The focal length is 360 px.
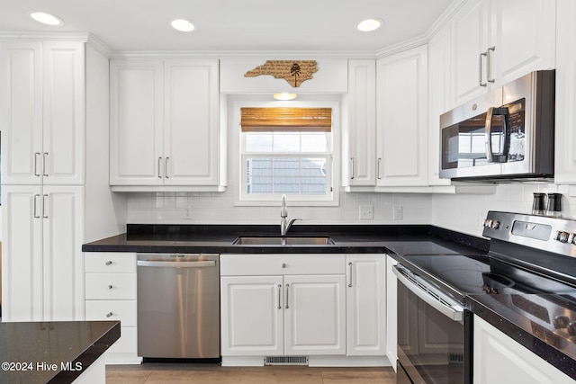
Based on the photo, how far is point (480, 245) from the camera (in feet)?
7.51

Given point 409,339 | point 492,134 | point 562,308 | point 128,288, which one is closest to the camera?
point 562,308

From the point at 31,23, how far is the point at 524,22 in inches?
112

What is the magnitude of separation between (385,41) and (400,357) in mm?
2131

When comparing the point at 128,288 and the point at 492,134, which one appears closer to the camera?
the point at 492,134

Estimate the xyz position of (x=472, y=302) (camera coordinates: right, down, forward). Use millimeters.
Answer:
(653, 391, 1262)

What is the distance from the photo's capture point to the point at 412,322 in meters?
1.86

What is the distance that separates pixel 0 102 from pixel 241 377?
253 centimetres

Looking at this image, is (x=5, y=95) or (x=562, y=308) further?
(x=5, y=95)

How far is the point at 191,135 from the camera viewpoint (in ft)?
9.12

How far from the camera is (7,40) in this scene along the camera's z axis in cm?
246

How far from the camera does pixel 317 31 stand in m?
2.45

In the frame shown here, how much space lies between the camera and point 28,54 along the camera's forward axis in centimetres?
247

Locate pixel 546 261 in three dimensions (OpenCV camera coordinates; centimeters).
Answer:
(106, 28, 147)

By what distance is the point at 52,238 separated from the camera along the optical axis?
8.09 feet

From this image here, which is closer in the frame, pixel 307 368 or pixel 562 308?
pixel 562 308

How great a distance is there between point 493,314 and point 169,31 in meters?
2.47

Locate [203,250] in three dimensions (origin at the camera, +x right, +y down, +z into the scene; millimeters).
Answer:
(-568, 395, 2412)

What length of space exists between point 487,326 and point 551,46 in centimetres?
105

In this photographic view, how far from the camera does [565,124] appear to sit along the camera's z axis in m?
1.26

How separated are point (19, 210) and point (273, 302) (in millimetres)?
1849

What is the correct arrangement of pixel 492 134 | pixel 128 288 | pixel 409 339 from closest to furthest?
1. pixel 492 134
2. pixel 409 339
3. pixel 128 288

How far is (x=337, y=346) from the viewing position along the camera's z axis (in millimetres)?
2445
